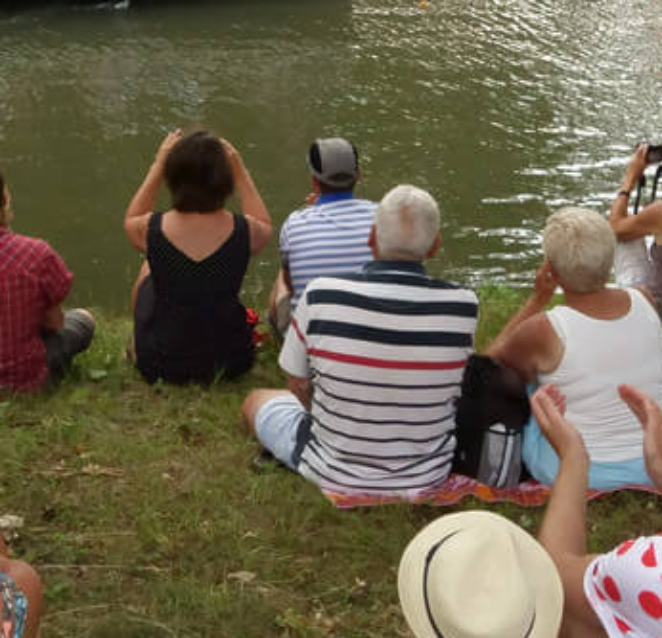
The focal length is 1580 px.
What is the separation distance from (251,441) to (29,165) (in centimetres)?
464

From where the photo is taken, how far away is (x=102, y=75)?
11142 mm

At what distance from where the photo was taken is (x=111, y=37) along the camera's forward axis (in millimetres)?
11916

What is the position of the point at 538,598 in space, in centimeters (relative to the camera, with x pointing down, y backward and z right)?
(53, -307, 39)

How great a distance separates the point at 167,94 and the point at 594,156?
2946 mm

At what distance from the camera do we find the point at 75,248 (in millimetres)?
8541

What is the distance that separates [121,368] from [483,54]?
248 inches

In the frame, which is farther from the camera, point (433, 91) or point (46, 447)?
point (433, 91)

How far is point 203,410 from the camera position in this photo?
5.75m

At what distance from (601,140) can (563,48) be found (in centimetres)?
191

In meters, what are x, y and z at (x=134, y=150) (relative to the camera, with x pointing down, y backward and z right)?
(-1.06, -9.86, -1.23)

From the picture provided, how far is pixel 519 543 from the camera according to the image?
312 centimetres

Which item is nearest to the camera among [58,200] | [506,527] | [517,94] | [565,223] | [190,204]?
[506,527]

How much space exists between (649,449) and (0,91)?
7.91 metres

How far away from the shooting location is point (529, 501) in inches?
196

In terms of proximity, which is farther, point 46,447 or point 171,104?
point 171,104

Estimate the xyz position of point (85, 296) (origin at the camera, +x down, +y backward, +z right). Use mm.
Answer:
(-118, -8036, -1253)

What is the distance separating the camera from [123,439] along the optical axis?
5478 mm

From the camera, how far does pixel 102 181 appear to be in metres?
9.40

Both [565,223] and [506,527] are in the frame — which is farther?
[565,223]

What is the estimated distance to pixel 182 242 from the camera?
223 inches

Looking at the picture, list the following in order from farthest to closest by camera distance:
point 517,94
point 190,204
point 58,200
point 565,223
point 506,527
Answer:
1. point 517,94
2. point 58,200
3. point 190,204
4. point 565,223
5. point 506,527

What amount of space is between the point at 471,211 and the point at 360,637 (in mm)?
5197
